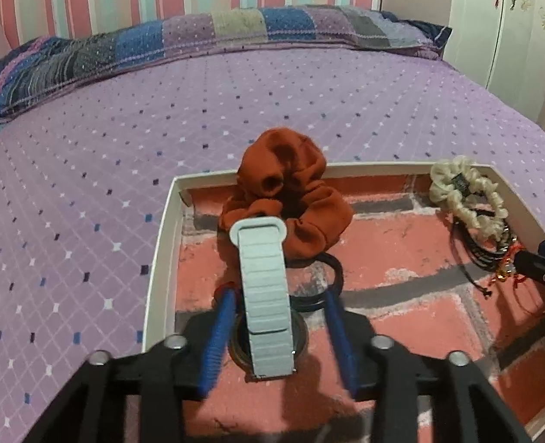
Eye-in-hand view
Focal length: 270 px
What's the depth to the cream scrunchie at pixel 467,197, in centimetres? 20.3 cm
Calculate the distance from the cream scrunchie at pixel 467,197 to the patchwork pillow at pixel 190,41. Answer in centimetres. 81.2 cm
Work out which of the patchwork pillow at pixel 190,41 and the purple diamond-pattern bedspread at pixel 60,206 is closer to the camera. the purple diamond-pattern bedspread
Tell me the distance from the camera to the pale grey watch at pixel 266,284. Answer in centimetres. 12.2 cm
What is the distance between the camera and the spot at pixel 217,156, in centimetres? 27.0 cm
